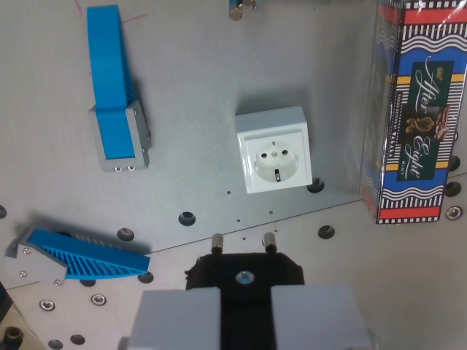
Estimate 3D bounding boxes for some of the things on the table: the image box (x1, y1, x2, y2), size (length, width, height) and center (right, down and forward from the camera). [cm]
blue gripper finger: [88, 5, 135, 160], [12.1, 3.0, 3.8], [-10.4, -7.8, 38.4] cm
white power socket: [236, 106, 312, 193], [6.1, 6.0, 4.9], [3.6, -2.6, 40.8] cm

